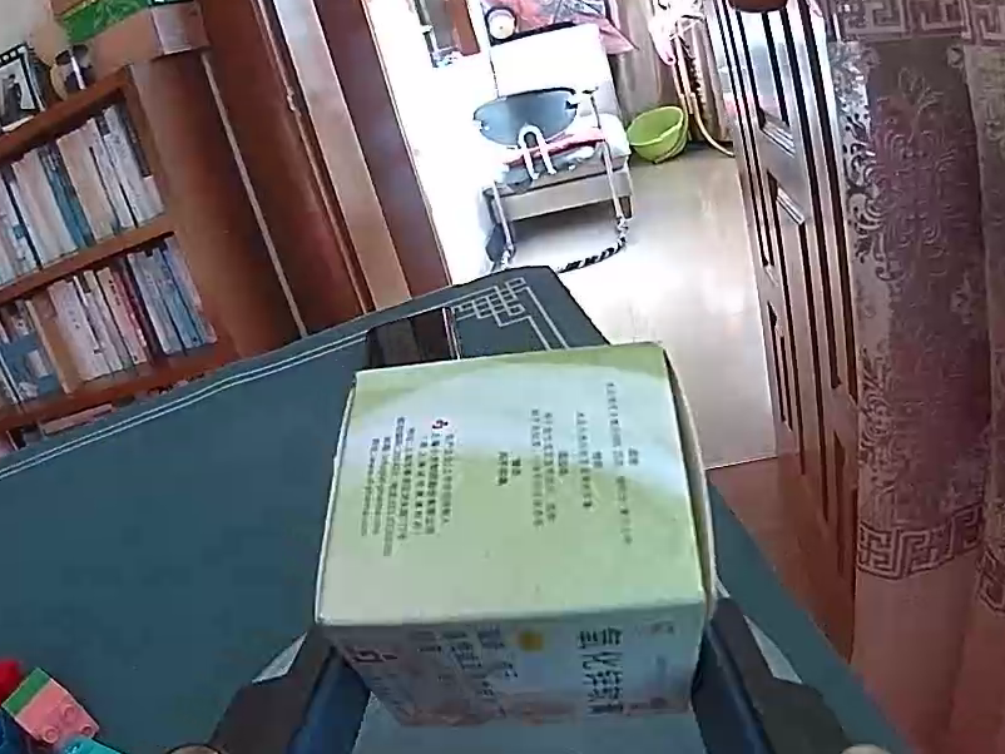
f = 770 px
| width (the white box at x=518, y=556) | 0.050 metres. |
